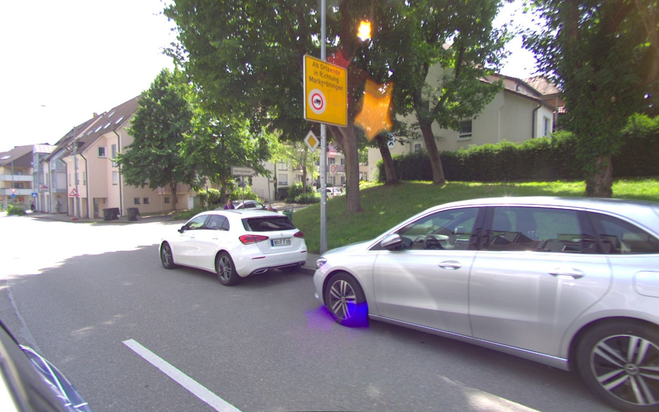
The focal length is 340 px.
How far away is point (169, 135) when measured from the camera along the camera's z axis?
3247 cm

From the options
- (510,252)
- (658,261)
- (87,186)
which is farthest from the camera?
(87,186)

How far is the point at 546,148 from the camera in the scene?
1558cm

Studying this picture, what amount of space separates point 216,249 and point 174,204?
31.4 metres

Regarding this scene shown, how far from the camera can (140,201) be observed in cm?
3568

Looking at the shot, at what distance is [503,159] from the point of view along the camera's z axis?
1722 cm

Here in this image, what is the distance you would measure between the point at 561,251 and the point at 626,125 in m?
8.15

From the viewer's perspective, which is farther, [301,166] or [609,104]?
[301,166]

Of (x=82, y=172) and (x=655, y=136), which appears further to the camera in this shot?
(x=82, y=172)

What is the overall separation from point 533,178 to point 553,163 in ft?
3.36

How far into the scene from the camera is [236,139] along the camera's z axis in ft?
105

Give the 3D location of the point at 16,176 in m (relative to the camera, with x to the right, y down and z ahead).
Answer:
(-64.62, -5.82, 71.96)

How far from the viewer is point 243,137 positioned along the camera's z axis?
107ft

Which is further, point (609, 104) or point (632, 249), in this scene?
point (609, 104)

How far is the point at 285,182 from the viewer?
4450 centimetres

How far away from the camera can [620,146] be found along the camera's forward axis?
857 cm

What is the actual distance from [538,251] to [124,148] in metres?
38.9

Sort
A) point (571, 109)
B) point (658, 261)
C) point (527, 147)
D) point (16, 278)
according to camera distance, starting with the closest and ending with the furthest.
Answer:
point (658, 261) → point (16, 278) → point (571, 109) → point (527, 147)

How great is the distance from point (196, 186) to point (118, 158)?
8.02m

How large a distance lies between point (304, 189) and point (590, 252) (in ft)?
121

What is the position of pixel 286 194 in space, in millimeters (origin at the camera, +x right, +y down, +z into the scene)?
(-4689, -1286, 42722)

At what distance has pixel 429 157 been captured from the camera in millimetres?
20607

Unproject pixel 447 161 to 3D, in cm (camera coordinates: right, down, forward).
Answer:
(714, -241, 1982)
